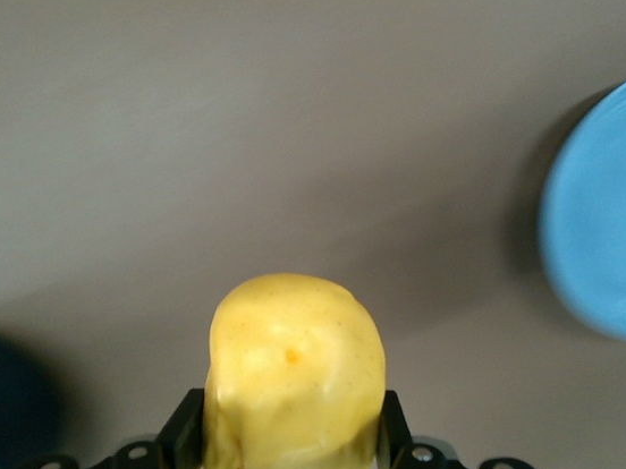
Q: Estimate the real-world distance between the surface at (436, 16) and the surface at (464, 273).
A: 181 millimetres or so.
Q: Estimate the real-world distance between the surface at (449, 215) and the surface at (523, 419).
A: 190 millimetres or so.
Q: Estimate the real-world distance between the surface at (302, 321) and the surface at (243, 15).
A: 235 millimetres or so.
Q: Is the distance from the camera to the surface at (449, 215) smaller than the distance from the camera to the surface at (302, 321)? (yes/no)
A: no
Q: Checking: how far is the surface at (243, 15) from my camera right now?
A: 294 millimetres, roughly.
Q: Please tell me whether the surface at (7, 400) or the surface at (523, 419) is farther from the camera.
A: It would be the surface at (523, 419).
